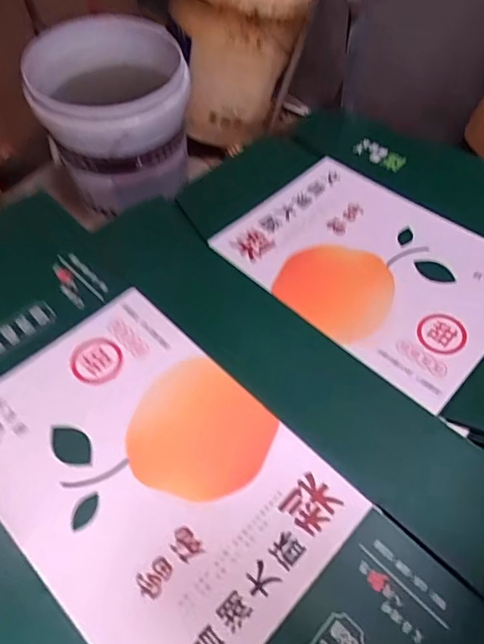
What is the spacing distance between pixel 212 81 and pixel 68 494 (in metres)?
0.930

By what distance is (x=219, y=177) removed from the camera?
104.2cm

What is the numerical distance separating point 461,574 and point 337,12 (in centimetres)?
104.8

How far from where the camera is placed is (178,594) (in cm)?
51.2

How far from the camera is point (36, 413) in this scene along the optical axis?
2.007ft

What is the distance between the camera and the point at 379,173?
0.870m

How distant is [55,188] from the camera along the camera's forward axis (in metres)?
1.202

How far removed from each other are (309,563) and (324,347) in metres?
0.256

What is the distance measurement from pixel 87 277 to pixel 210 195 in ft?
1.433

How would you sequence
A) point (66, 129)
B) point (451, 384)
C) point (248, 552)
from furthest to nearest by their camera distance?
point (66, 129), point (451, 384), point (248, 552)

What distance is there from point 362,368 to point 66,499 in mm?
380

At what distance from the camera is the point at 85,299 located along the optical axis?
717 millimetres

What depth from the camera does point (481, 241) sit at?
0.752m

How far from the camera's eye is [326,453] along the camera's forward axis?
0.587 meters

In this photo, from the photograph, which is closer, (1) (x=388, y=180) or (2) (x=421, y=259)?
(2) (x=421, y=259)

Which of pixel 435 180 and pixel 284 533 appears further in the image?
pixel 435 180

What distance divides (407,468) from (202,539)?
0.244 meters

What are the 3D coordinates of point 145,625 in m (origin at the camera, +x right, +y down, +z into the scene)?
(-0.093, 0.293, 0.496)

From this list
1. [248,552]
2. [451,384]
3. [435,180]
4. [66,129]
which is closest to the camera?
[248,552]

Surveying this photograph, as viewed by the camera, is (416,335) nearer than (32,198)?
Yes

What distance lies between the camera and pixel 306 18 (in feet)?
3.439

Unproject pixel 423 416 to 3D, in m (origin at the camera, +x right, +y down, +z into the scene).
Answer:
(0.223, 0.116, 0.608)

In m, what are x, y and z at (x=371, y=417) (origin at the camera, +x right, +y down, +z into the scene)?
(0.160, 0.117, 0.611)
